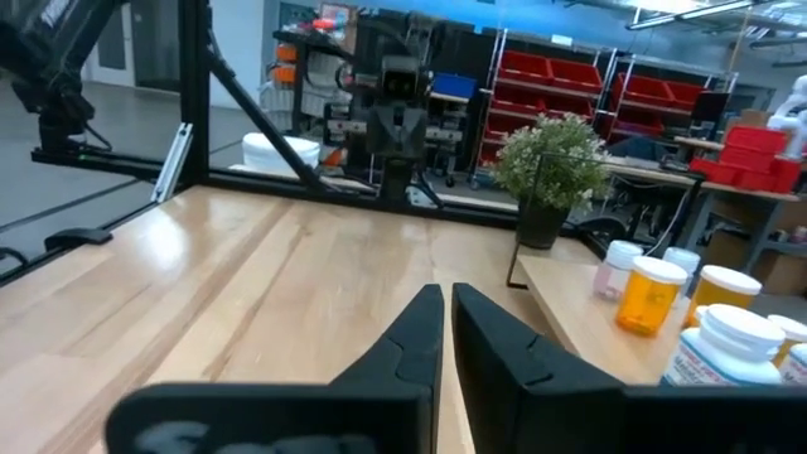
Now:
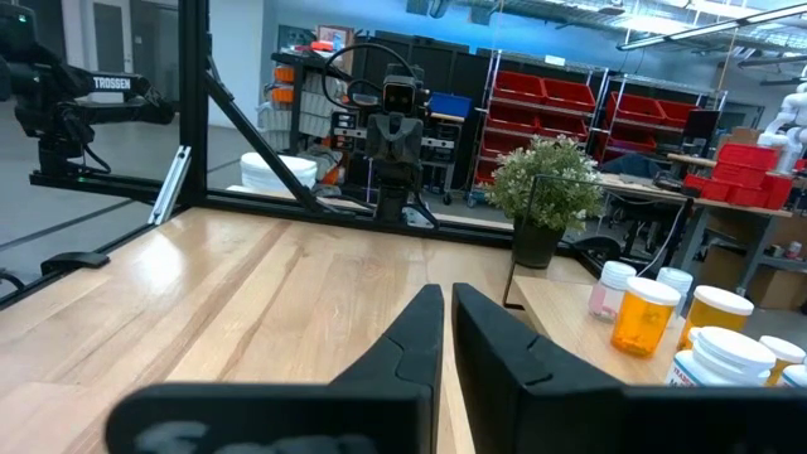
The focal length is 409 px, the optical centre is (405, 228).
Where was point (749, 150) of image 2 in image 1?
[758, 133]
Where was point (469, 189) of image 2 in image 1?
[473, 171]
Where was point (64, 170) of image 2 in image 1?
[65, 148]
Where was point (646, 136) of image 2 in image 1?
[653, 119]
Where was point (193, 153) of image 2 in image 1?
[195, 130]
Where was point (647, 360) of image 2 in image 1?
[651, 338]
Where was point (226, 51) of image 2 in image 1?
[227, 28]
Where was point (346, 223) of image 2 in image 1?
[349, 203]
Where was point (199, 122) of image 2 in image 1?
[201, 100]
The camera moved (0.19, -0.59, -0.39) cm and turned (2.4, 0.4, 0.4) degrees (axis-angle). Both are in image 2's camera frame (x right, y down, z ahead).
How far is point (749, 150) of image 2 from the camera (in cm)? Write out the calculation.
Same point in image 1: (758, 133)
Lens distortion: small
With the camera's turn undone = (758, 133) rotated by (-2.4, -0.4, -0.4) degrees = (749, 149)
Shift in y = 149 - 150 = -1 px, too small to triangulate
Depth by eye ≈ 243.9 cm
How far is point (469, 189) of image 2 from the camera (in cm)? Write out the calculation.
Same point in image 1: (473, 171)
Lens distortion: small
With the camera's turn undone = (473, 171) rotated by (-2.4, -0.4, -0.4) degrees = (469, 188)
Shift in y = 188 - 189 = -1 px, too small to triangulate
Depth by eye ≈ 415.3 cm
